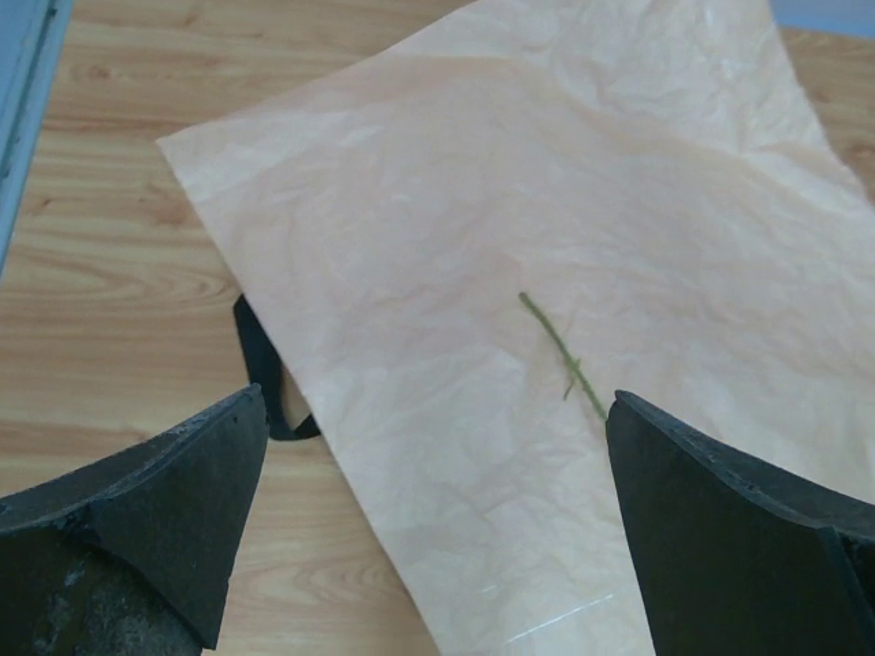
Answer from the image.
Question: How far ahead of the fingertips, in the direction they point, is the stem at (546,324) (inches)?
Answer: Approx. 8.4 inches.

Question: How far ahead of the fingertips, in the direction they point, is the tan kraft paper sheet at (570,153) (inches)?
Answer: Approx. 14.5 inches.

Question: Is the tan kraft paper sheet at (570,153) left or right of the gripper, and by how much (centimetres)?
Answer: From here, 11.2 centimetres to the right.

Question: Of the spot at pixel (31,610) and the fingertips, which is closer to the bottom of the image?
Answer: The spot at pixel (31,610) is closer to the bottom edge than the fingertips.

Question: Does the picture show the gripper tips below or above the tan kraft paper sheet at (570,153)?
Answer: In the picture, the gripper tips are below the tan kraft paper sheet at (570,153).

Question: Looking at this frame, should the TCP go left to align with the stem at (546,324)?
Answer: No

